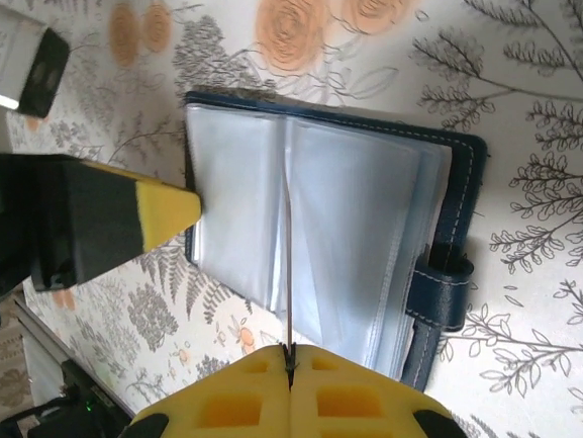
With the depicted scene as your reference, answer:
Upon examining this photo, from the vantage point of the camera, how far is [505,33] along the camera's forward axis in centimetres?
11.7

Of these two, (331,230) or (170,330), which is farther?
(170,330)

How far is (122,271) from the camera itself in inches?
12.77

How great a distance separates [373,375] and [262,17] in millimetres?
160

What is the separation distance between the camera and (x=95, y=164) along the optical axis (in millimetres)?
198

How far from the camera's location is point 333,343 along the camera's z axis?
0.17 m

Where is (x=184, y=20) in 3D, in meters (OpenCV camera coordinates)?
(-0.059, -0.108, 0.212)

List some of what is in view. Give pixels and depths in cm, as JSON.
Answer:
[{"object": "card holder", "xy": [464, 165], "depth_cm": 12.7}]

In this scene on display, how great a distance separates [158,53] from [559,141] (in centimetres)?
21.3

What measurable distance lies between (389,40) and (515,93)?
47 mm

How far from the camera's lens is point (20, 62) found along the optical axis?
0.565 feet

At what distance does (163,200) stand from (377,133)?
0.370 ft

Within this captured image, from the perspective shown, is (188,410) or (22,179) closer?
(188,410)

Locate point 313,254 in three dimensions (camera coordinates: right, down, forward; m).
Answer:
(0.009, 0.015, 0.168)

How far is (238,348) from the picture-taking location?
9.30 inches

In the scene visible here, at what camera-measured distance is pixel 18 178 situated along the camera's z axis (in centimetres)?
16.9

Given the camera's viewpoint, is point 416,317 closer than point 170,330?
Yes

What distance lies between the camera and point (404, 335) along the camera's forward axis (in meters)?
0.15
